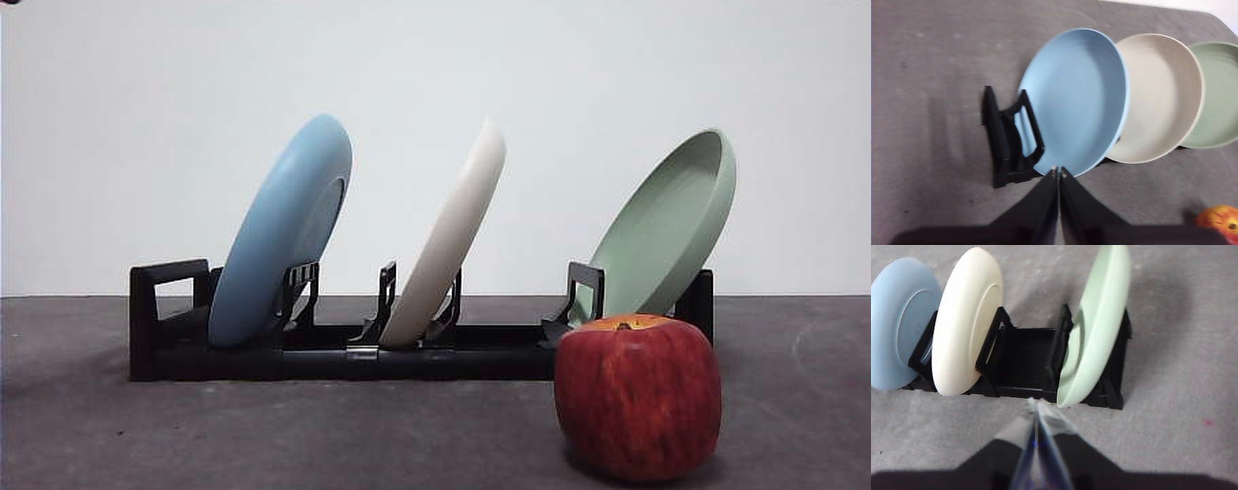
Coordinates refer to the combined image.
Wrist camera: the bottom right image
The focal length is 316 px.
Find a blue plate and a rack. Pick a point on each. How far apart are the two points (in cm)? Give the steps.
Blue plate: at (894, 324), depth ≈ 41.2 cm
Rack: at (1024, 359), depth ≈ 48.4 cm
Difference across the image ≈ 17.2 cm
Depth difference = 48.4 - 41.2 = 7.2 cm
Straight-line distance = √(difference across the image² + depth difference²) = √(17.2² + 7.2²) = 18.6 cm
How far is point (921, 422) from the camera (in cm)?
48.8
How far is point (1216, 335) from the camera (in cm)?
39.1
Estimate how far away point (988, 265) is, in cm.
38.7
